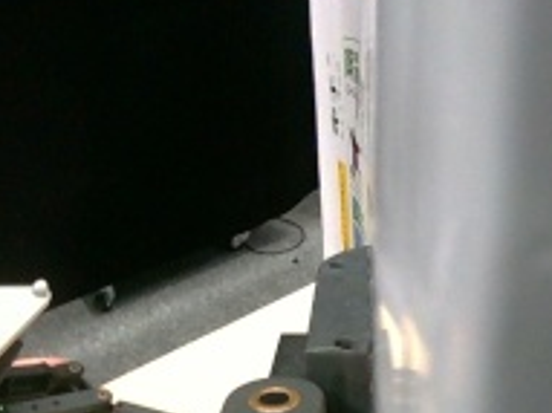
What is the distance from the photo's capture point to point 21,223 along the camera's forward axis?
1.352 metres

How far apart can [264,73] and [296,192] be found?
0.352 meters

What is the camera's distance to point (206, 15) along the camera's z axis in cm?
139.1

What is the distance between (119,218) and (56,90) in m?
0.313

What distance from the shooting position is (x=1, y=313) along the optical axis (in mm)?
249

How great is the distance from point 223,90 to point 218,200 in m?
0.277

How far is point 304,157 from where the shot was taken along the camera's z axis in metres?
1.691

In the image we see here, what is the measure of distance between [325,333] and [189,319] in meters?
1.566

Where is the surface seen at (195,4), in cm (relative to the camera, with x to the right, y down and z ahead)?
(-15.8, -41.3, 137.0)

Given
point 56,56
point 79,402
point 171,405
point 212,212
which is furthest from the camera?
point 212,212

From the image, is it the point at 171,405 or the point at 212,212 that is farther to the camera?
the point at 212,212

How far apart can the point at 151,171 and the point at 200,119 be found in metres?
0.161

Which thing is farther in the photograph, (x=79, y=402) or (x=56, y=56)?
(x=56, y=56)

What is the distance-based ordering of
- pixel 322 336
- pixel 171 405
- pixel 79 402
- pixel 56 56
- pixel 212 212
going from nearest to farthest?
1. pixel 322 336
2. pixel 79 402
3. pixel 171 405
4. pixel 56 56
5. pixel 212 212

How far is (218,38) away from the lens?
1429 millimetres

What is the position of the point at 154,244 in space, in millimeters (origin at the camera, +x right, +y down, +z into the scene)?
(-281, 93, 1554)

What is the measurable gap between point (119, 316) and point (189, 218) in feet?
1.099

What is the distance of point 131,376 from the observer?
0.474 meters

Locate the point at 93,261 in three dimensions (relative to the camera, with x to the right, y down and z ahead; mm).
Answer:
(-399, 127, 1479)

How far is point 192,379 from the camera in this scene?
0.461 meters

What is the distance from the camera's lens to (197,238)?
1.620m

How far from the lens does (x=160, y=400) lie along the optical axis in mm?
448
